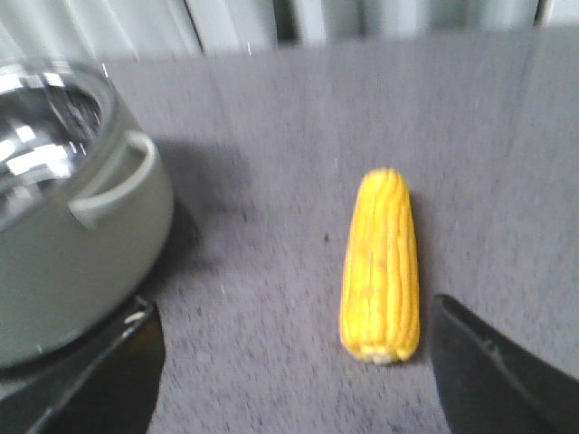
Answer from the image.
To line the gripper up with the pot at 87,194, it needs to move 12.7 cm to the left.
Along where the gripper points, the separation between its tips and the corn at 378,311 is 13.5 cm.
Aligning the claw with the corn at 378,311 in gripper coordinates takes 5.4 cm to the right and 8.6 cm down.
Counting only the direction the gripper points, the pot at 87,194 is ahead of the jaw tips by 16.6 cm.
